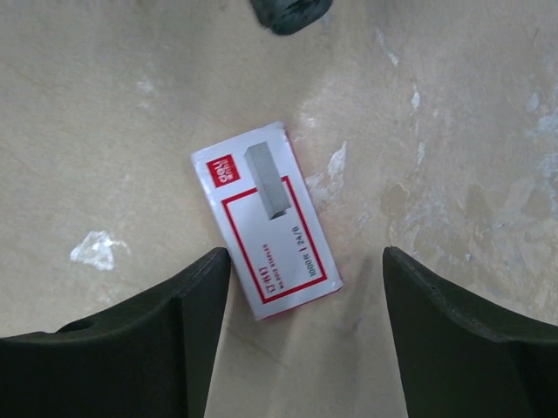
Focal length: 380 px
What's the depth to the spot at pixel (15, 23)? It's roughly 155mm from the lens.
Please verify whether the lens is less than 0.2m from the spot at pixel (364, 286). Yes.
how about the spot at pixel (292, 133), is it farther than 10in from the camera No.
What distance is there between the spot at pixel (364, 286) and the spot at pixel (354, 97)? Roughly 81mm.
